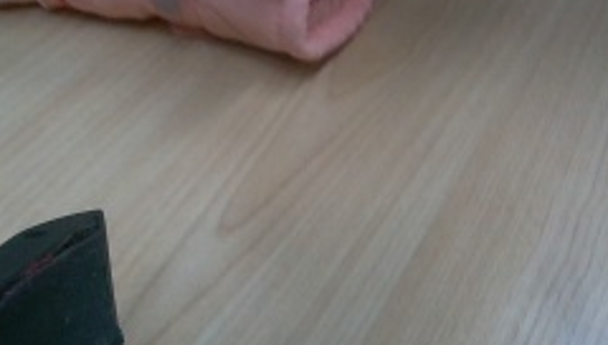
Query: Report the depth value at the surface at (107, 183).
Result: About 161 millimetres from the camera.
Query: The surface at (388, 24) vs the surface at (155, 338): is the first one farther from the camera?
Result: Yes.
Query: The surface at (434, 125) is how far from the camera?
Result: Somewhere near 167 millimetres.
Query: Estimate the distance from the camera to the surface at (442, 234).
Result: 141 millimetres or so.
